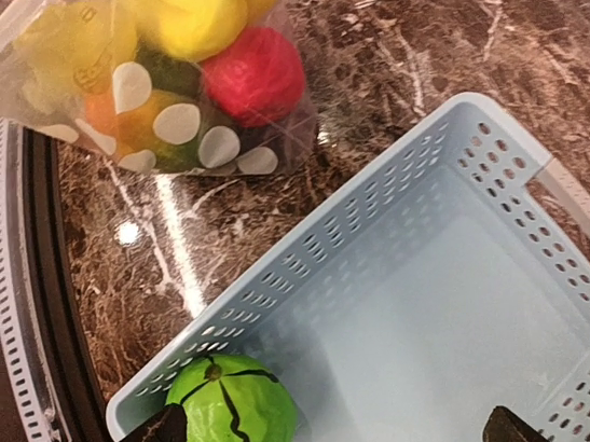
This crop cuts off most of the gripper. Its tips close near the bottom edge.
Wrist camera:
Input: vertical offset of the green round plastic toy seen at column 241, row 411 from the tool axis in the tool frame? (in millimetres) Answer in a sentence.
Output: The gripper's vertical error to the green round plastic toy seen at column 241, row 411, expressed in its own frame, is 65 mm down.
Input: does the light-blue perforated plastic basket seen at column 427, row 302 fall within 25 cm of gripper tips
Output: Yes
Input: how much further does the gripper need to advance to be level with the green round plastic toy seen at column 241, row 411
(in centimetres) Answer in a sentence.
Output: Along where the gripper points, the separation between its tips and the green round plastic toy seen at column 241, row 411 is 5.7 cm.
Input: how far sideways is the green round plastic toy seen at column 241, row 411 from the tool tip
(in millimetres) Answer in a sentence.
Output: I need to move sideways to line up with the green round plastic toy seen at column 241, row 411, and the move is 49 mm left.
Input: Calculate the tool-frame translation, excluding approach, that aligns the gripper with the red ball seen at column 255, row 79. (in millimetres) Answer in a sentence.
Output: In gripper coordinates, pointing the fingers straight at the red ball seen at column 255, row 79 calls for a shift of 51 mm left and 89 mm up.
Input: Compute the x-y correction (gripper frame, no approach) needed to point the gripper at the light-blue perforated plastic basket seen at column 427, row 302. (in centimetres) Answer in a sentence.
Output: The sideways and vertical offset from the gripper's axis to the light-blue perforated plastic basket seen at column 427, row 302 is 6.4 cm right and 5.8 cm down.
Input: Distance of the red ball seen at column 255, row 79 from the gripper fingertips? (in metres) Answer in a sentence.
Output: The red ball seen at column 255, row 79 is located 0.202 m from the end effector's fingertips.
